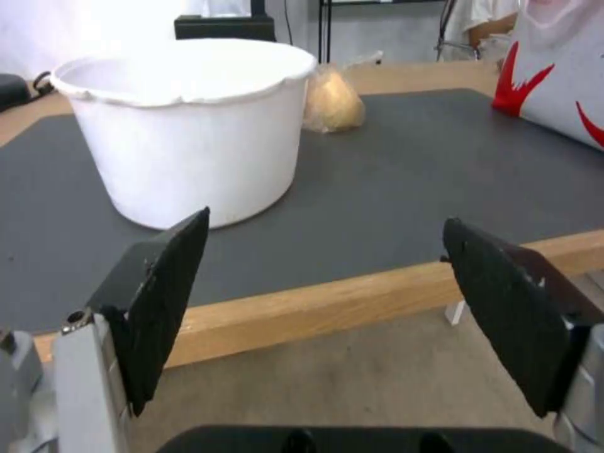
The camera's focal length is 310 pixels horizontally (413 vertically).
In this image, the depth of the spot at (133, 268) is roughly 8.9 centimetres.
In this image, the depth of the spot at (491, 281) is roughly 10.0 centimetres.
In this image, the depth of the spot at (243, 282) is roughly 22.3 centimetres.
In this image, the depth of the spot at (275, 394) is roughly 113.3 centimetres.
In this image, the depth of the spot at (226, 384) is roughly 116.4 centimetres.
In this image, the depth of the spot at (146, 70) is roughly 35.2 centimetres.
